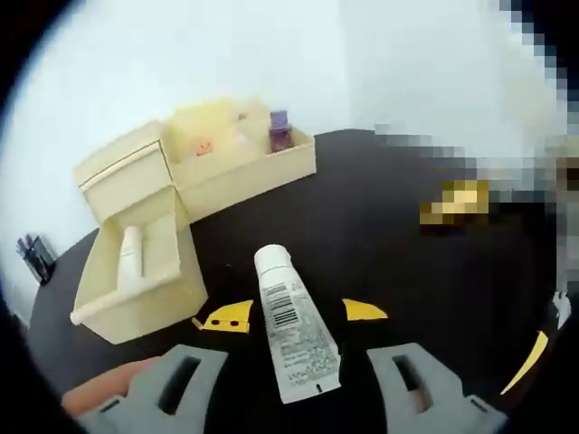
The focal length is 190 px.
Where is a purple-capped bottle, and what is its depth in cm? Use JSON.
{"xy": [280, 132], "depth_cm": 27.4}
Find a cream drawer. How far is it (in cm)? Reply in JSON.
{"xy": [145, 309], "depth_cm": 9.6}
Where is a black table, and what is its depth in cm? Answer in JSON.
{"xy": [408, 289], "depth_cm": 12.6}
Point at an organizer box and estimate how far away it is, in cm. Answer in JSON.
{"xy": [244, 167], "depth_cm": 24.6}
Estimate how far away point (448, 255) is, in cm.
14.1
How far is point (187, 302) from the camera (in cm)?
11.8
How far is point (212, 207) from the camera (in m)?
0.25
